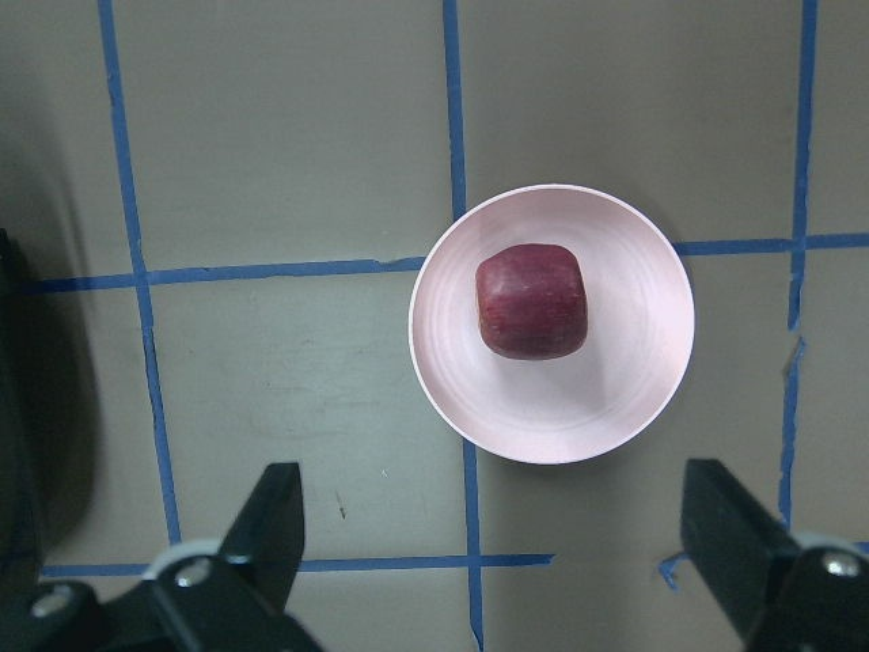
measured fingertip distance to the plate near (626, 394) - 326 millimeters.
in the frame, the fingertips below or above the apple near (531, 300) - Below.
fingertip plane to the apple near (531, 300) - 228 millimeters.
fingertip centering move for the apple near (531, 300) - Right by 35 millimeters, up by 6 millimeters.
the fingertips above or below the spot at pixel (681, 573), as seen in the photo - Above.
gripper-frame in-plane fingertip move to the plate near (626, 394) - Right by 113 millimeters, down by 75 millimeters.
